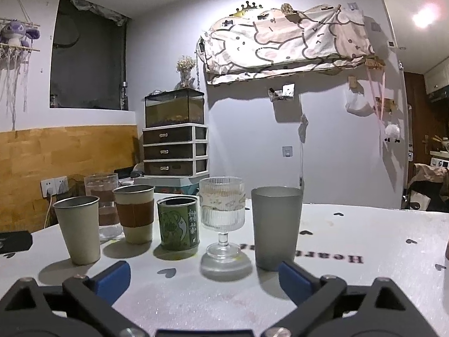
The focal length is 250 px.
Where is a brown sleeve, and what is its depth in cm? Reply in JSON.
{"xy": [134, 213], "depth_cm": 44.0}
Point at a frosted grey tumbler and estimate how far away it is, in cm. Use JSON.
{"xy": [275, 227], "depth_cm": 32.4}
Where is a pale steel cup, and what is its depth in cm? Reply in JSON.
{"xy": [78, 229], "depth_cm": 35.3}
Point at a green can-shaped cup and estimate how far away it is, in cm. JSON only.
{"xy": [178, 221], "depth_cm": 41.7}
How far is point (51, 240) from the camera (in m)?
0.471
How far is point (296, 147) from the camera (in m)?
1.214
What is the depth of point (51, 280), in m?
0.314
